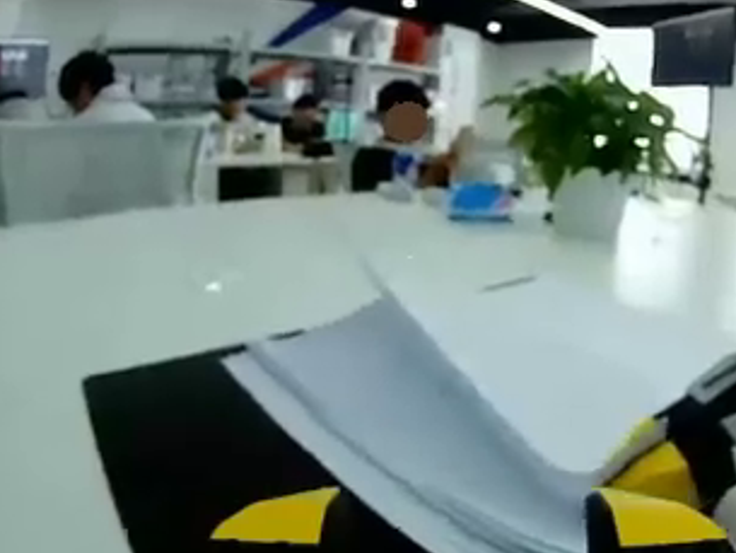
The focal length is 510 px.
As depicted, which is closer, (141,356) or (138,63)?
(141,356)

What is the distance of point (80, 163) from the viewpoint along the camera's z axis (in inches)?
41.30

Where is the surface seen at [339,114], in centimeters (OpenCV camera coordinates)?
(-28.2, -140.3, 432.4)

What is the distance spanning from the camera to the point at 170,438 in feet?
0.842

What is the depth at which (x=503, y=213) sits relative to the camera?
974 mm

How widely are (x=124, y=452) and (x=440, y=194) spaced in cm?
96.8

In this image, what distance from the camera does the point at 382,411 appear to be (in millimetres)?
291

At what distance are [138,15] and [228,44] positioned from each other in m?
1.002

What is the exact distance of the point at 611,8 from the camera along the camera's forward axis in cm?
476.5

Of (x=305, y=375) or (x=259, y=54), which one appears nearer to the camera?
(x=305, y=375)

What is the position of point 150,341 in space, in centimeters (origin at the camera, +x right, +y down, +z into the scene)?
(-17.4, 5.0, 37.8)

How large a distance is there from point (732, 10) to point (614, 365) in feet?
6.855

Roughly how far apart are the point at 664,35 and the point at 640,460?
7.978 ft

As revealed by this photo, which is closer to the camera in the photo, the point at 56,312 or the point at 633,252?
the point at 56,312

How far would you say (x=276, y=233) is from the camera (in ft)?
2.679

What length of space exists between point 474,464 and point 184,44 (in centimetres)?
515.3

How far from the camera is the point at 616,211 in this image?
824 mm

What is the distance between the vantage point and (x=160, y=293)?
495 mm

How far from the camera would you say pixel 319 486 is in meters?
0.225

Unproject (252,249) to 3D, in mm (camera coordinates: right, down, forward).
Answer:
(-161, -36, 696)

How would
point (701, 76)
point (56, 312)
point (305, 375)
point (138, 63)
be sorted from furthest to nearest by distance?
point (138, 63) → point (701, 76) → point (56, 312) → point (305, 375)

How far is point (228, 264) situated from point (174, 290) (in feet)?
0.393

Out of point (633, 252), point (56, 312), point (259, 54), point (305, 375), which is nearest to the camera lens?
point (305, 375)
